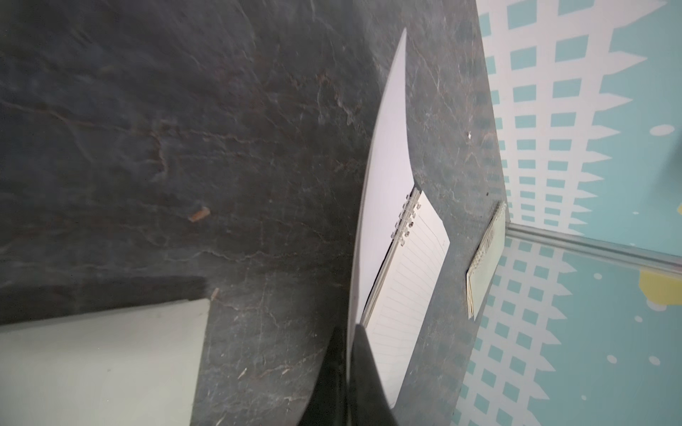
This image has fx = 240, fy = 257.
Could you estimate how far the point at (x=291, y=387) is from the camera? Reply in plain English.
Answer:
The depth of the point at (x=291, y=387) is 16.9 centimeters.
Measure the straight-line distance from the point at (x=547, y=324) to the point at (x=194, y=308). Reply in plain English.
Answer:
The distance of the point at (x=547, y=324) from the point at (x=194, y=308) is about 81.1 centimeters.
camera to the point at (x=547, y=324) distance pls
Reply in plain English.
Answer:
The camera is separated from the point at (x=547, y=324) by 61.0 centimeters.
what is distance between the point at (x=582, y=191) and the point at (x=476, y=135)
Reply in plain English.
Answer:
The segment joining the point at (x=582, y=191) and the point at (x=476, y=135) has a length of 34.1 centimeters.
Estimate the distance between the camera and the point at (x=194, y=308). Reply in plain English.
Answer:
The scene depth at the point at (x=194, y=308) is 10.6 centimeters.
From where this photo was taken, how far away is the point at (x=105, y=170)? Reply in plain English.
Answer:
In this image, the depth of the point at (x=105, y=170) is roughly 8.5 centimeters.
